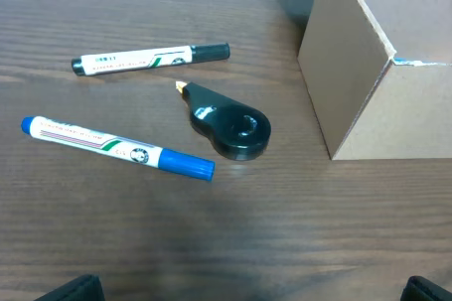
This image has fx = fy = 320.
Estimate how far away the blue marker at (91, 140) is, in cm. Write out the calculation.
Real span ~ 13.9 cm
Endpoints: (21, 123), (212, 170)
Apparent span = sqrt((212 - 21)**2 + (170 - 123)**2) = 197 px
Distance from the camera = focal length * real span / apparent span = 320 * 13.9 / 197 = 22.6 cm
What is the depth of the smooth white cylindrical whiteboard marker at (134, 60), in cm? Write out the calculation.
Real span ~ 14.0 cm
Endpoints: (71, 66), (230, 52)
Apparent span = sqrt((230 - 71)**2 + (66 - 52)**2) = 160 px
Distance from the camera = focal length * real span / apparent span = 320 * 14.0 / 160 = 28.0 cm
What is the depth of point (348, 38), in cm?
22.6
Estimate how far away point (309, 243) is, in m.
0.223
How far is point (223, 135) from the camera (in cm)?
24.3
